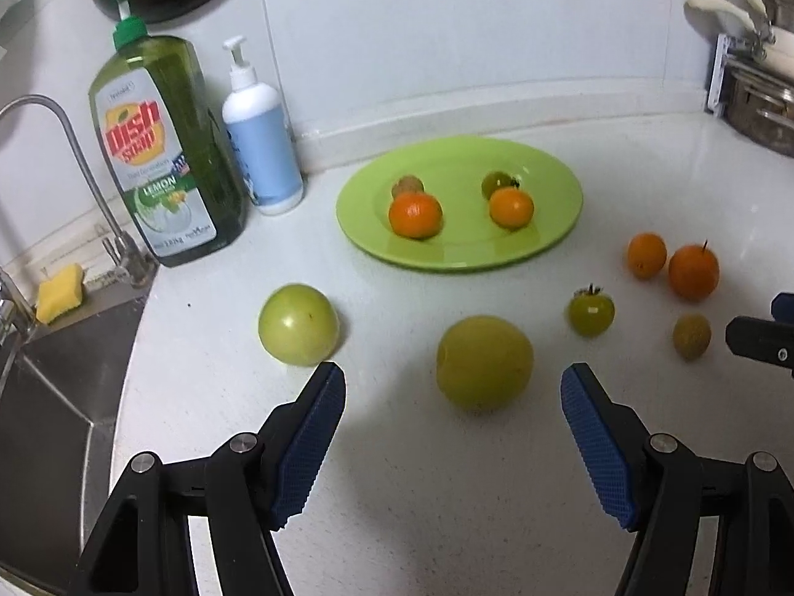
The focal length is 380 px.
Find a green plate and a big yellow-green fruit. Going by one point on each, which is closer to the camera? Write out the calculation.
Green plate: pixel (452, 167), depth ≈ 39.4 cm
Big yellow-green fruit: pixel (482, 356), depth ≈ 17.3 cm
Depths: 17.3 < 39.4
Closer: big yellow-green fruit
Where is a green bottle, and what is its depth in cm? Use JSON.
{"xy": [165, 148], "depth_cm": 24.1}
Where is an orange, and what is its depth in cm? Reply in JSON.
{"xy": [647, 248], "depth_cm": 24.8}
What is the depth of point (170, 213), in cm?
27.5
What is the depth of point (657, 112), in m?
0.542
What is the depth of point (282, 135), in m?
0.323
